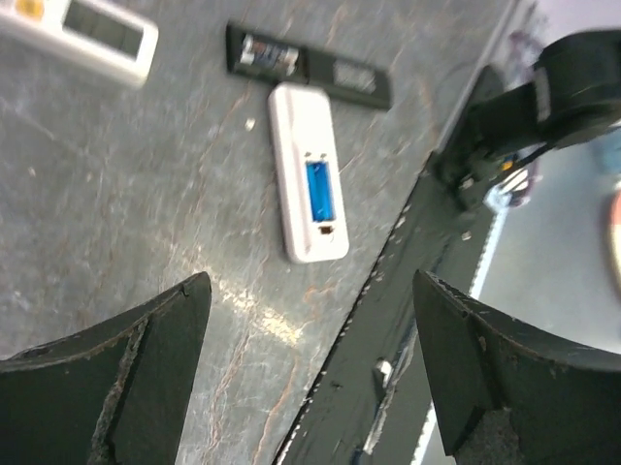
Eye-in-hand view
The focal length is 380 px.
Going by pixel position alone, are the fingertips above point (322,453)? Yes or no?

Yes.

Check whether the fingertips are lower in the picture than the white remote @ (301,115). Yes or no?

Yes.

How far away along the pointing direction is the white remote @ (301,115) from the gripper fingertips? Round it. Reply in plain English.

Along the tool axis, the white remote @ (301,115) sits beyond the tool tip by 0.16 m.

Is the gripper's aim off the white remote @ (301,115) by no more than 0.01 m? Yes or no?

No.

